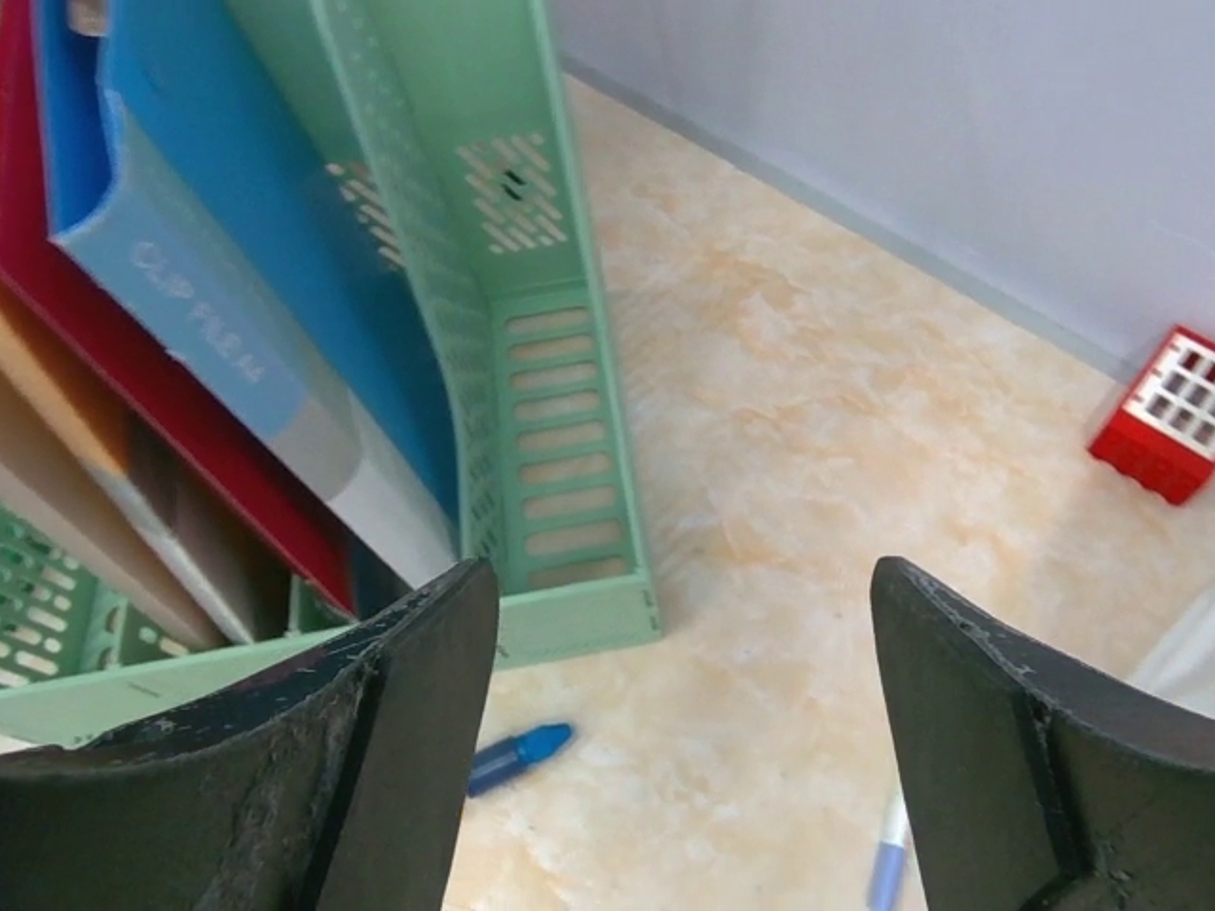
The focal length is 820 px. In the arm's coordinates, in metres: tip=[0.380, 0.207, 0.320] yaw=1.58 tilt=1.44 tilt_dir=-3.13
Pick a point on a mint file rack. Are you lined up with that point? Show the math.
Mint file rack: pixel (418, 80)
Spot straight below the gripper: (699, 832)
Error right in the picture ≈ -0.143 m
Error up in the picture ≈ 0.321 m
Picture right, in the arm's axes = (cos(yaw), sin(yaw)) = (cos(1.58), sin(1.58)) = (-0.009, 1.000)
Picture up, in the arm's axes = (-sin(yaw), cos(yaw)) = (-1.000, -0.009)
Move = error right * picture right + error up * picture up = -0.143 * (-0.009, 1.000) + 0.321 * (-1.000, -0.009) = (-0.320, -0.146) m
Target = tip + move = (0.380, 0.207) + (-0.320, -0.146) = (0.060, 0.061) m
Length of the move = sqrt((-0.320)^2 + (-0.146)^2) = 0.352 m
Lined up (within 0.02 m)? 0.352 >= 0.02, so no
